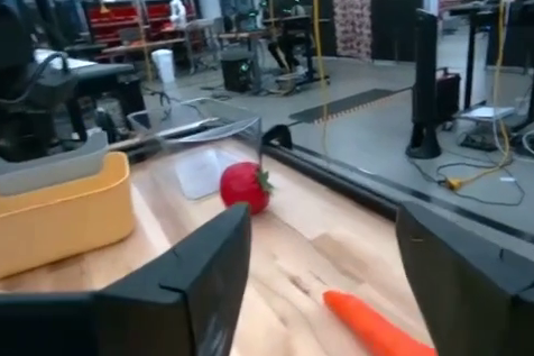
Which direction, right or left, would you tug the carrot to get it nearer the middle of the image?
Answer: left
Was the camera aimed too far right to have the carrot centred?
Answer: no
Assuming identical actual sizes, which would cover fewer pixels: the red tomato at 245,188 or the carrot?
Answer: the red tomato
From the camera's view, if the gripper moved a little leftward, would the space between it and the red tomato at 245,188 get larger or smaller?
Answer: smaller
If the gripper traveled in a straight line from the camera to each object, which trip would be shorter, the carrot or the red tomato at 245,188?
Answer: the carrot
